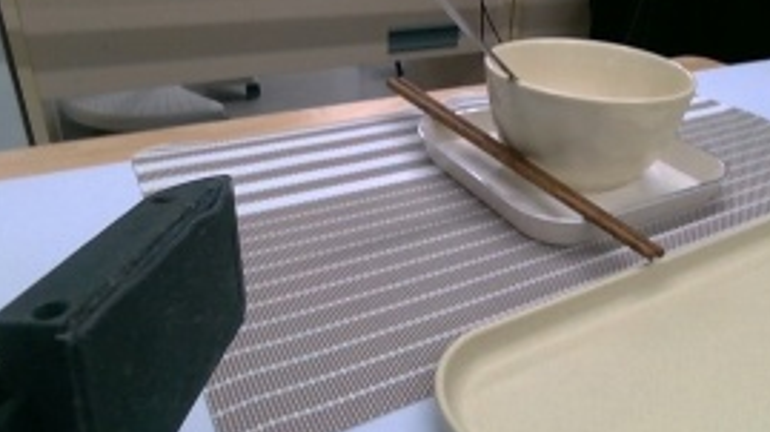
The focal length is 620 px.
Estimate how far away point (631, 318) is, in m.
0.259
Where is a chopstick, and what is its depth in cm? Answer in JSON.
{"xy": [510, 158], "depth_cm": 34.1}
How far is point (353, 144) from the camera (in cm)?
40.7
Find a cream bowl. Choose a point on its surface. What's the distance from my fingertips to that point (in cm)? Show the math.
Where the fingertips would meet: pixel (509, 203), depth ≈ 11.4 cm
Cream bowl: pixel (591, 110), depth ≈ 31.0 cm
Ahead = object depth - fingertip depth = 31.0 - 11.4 = 19.6 cm
Right of the fingertips ≈ 5.7 cm
Down from the fingertips ≈ -3.4 cm
Straight-line distance = √(ahead² + right² + down²) = √(19.6² + 5.7² + (-3.4)²) = 20.7 cm
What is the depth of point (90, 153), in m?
0.421
